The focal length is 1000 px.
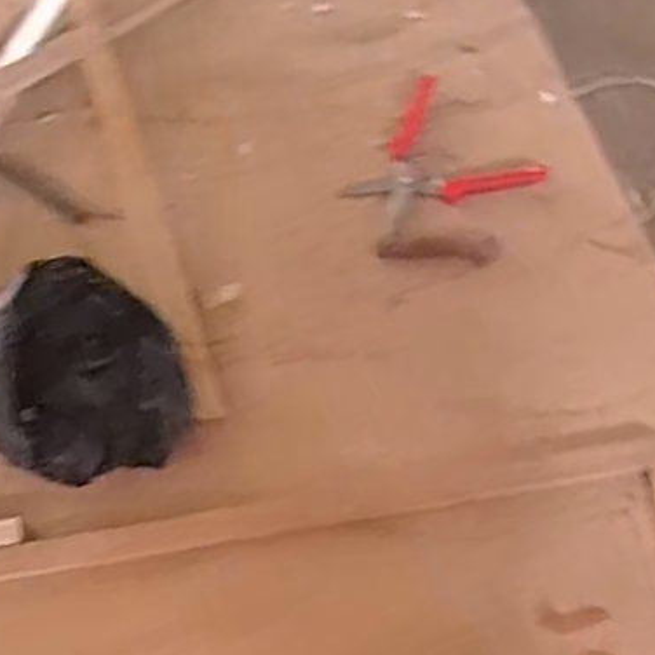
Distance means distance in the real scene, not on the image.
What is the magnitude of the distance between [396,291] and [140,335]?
0.705 feet

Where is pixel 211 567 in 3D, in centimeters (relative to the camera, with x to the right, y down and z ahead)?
(-9.5, 19.6, 80.9)

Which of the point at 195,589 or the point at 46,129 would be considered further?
the point at 46,129

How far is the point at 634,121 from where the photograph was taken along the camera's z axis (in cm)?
182.7

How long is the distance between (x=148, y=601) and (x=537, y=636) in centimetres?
31.0

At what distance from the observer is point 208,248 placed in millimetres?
873

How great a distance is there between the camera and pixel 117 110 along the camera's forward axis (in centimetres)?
94.5

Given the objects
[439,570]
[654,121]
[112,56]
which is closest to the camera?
[439,570]

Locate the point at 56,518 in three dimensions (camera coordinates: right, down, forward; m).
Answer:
(-0.216, 0.152, 0.792)

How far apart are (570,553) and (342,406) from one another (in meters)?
0.21

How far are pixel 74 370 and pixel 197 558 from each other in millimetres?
184

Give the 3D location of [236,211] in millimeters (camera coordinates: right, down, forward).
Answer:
(-81, -102, 892)

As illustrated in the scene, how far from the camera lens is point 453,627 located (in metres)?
0.77

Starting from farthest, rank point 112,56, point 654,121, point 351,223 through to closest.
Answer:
point 654,121, point 112,56, point 351,223

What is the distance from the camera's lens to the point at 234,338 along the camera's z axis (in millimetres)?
836

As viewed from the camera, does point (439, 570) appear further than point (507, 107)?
No

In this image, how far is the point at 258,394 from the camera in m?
0.80

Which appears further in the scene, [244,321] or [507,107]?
[507,107]

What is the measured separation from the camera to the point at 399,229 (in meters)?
0.87

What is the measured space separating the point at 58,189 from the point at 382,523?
1.401 feet

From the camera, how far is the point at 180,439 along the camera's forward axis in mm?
802

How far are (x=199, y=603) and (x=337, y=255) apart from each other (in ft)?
1.04

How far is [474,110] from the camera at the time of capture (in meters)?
0.94
